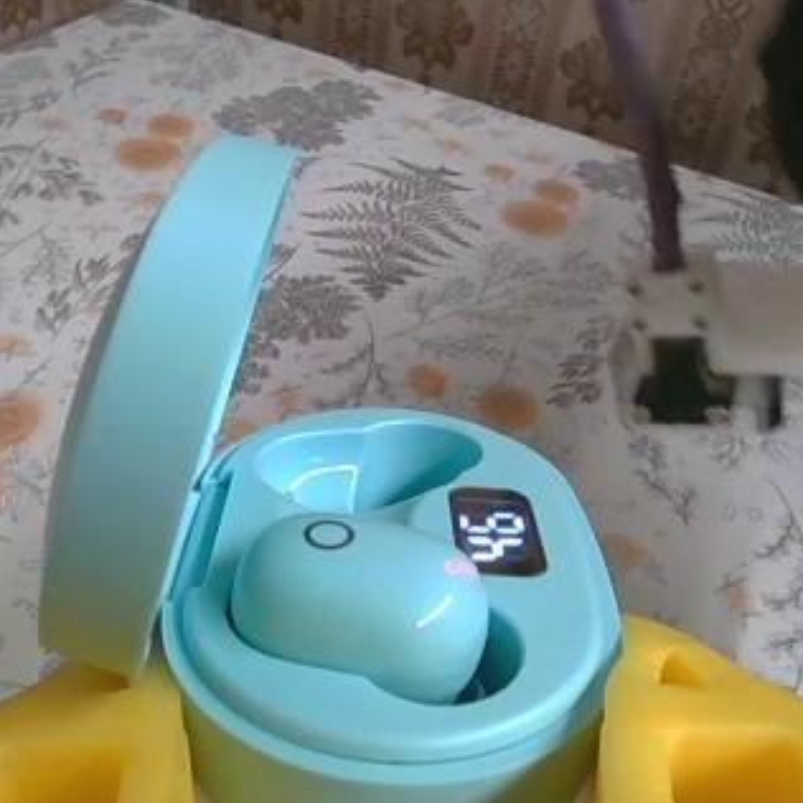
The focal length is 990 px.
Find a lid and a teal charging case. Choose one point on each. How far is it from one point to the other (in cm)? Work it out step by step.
Lid: at (168, 341), depth ≈ 6.3 cm
Teal charging case: at (377, 791), depth ≈ 6.9 cm
Offset in the image plane ≈ 3.4 cm
Depth offset = 6.9 − 6.3 = 0.6 cm
Straight-line distance = √(offset in the image plane² + depth offset²) = √(3.4² + 0.6²) = 3.5 cm
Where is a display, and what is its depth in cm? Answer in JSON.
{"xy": [496, 527], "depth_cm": 9.6}
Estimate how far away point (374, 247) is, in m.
0.550
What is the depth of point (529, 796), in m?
0.072
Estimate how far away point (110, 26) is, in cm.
75.8
